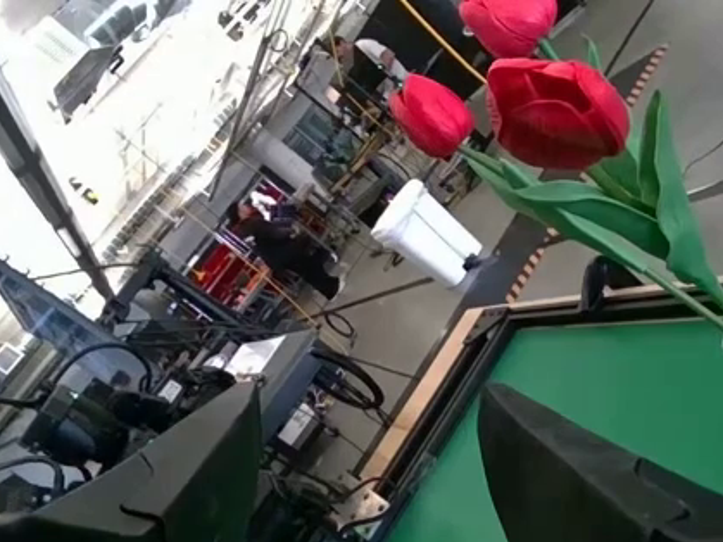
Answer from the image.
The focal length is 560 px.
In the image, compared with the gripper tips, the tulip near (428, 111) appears higher.
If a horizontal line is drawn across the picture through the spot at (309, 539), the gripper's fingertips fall above it.
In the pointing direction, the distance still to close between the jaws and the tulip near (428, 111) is 20.7 centimetres.
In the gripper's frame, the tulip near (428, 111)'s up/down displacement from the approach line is 5.3 centimetres up.
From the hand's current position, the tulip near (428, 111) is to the right.
